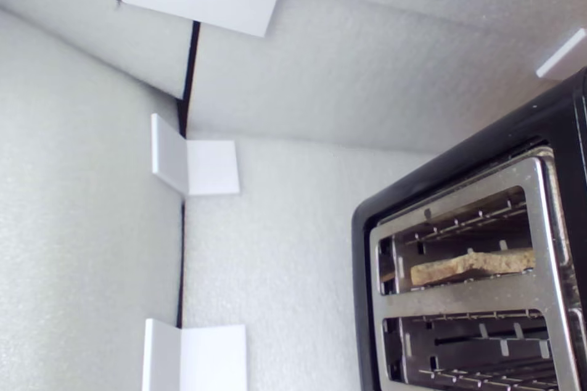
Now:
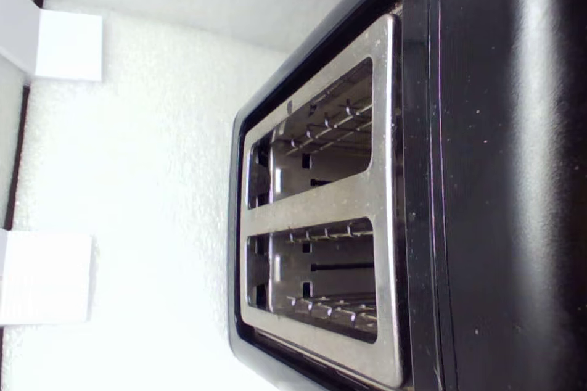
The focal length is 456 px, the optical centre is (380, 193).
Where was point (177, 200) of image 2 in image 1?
[306, 288]
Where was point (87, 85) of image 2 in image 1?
[228, 198]
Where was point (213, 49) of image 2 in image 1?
[318, 155]
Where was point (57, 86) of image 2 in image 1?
[205, 201]
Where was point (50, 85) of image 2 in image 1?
[200, 201]
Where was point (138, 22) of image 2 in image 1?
[260, 140]
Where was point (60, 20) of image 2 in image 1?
[202, 147]
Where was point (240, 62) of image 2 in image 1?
[340, 162]
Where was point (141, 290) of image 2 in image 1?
[287, 370]
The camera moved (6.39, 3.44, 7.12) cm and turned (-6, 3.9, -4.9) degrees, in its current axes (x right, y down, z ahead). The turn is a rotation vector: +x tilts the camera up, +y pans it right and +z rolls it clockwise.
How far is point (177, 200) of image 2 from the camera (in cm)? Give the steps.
In image 1: (306, 288)
Lens distortion: small
Corrected for the turn = (306, 288) rotated by (6, -3.9, 4.9) degrees = (269, 232)
Parallax in x = 269 - 177 = 92 px
Pixels from centre = 269 - 380 = -111 px
Depth = (focal length · move right - pixels from centre · move ahead) / parallax = (456 · 6.39 - (-111) · 7.12) / 92 = (2913.84 - (-790.32)) / 92 = 3704.16 / 92 = 40.3 cm
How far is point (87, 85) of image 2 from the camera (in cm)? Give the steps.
In image 1: (228, 198)
Lens distortion: small
Corrected for the turn = (228, 198) rotated by (6, -3.9, 4.9) degrees = (194, 135)
Parallax in x = 194 - 87 = 107 px
Pixels from centre = 194 - 380 = -186 px
Depth = (focal length · move right - pixels from centre · move ahead) / parallax = (456 · 6.39 - (-186) · 7.12) / 107 = (2913.84 - (-1324.32)) / 107 = 4238.16 / 107 = 39.6 cm
